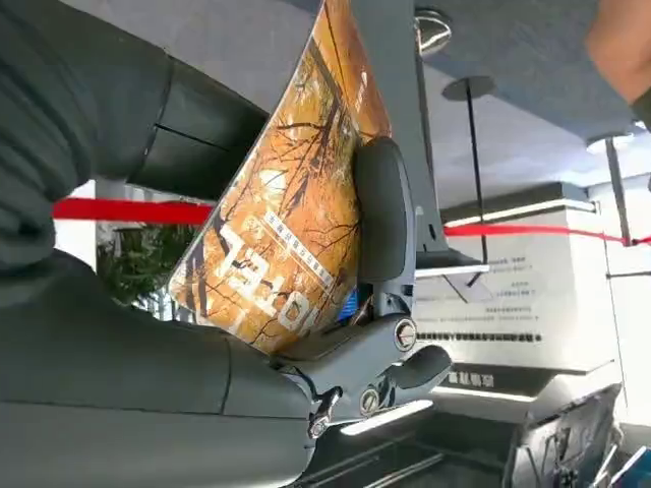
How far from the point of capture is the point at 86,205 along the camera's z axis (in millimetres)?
1012

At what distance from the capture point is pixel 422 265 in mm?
1179

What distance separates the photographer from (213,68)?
6.673 ft

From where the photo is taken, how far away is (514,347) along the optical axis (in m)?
4.722

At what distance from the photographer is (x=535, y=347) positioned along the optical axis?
14.927 feet

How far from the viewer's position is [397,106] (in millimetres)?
1322

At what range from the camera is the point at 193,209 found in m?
1.136
